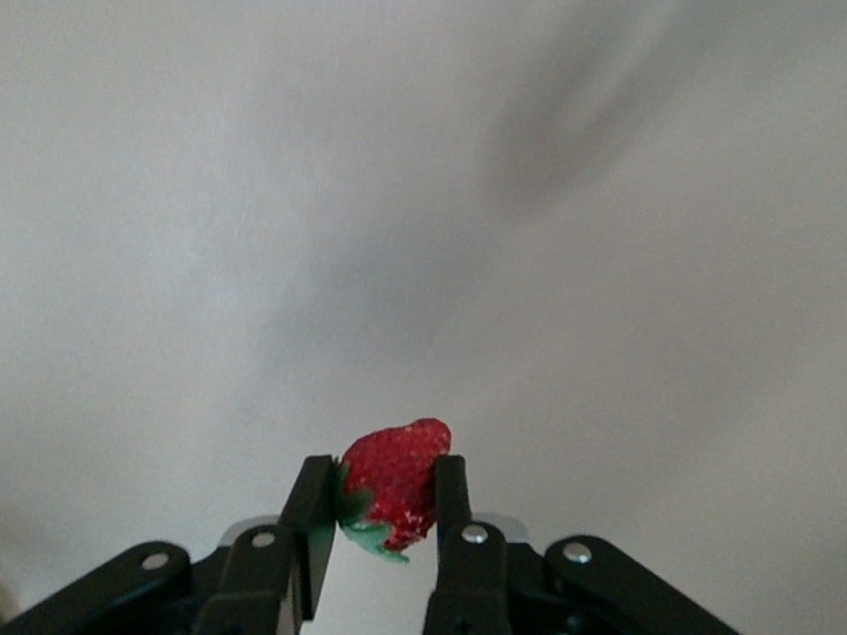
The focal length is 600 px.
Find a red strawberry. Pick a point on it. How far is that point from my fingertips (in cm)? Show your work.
Where the fingertips would meet: at (383, 485), depth ≈ 16.4 cm
Red strawberry: at (385, 480), depth ≈ 14.7 cm
Forward = object depth - fingertip depth = 14.7 - 16.4 = -1.7 cm
Right of the fingertips ≈ 0.2 cm
Down from the fingertips ≈ -0.7 cm
Total distance = √(forward² + right² + down²) = √((-1.7)² + 0.2² + (-0.7)²) = 1.8 cm
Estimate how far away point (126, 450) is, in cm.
33.3
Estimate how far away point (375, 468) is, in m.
0.149
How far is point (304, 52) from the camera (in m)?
0.218
